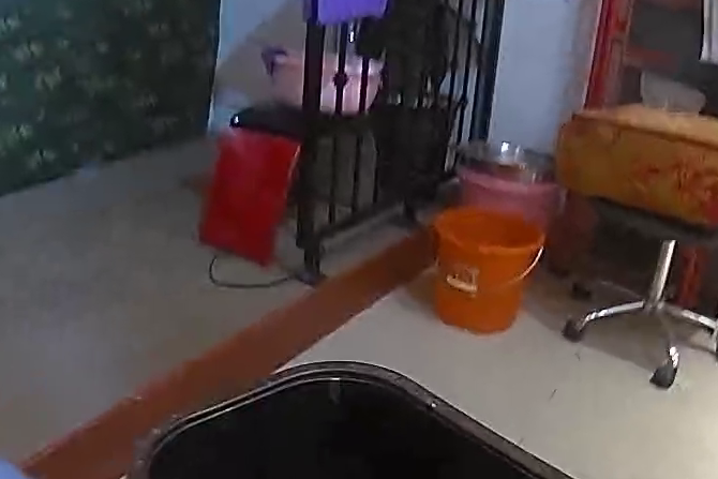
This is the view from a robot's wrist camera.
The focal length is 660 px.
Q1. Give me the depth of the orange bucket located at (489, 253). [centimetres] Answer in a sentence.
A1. The camera sees the orange bucket located at (489, 253) at a depth of 163.5 centimetres.

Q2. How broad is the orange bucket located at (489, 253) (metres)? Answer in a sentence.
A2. The width across the orange bucket located at (489, 253) works out to 0.233 metres.

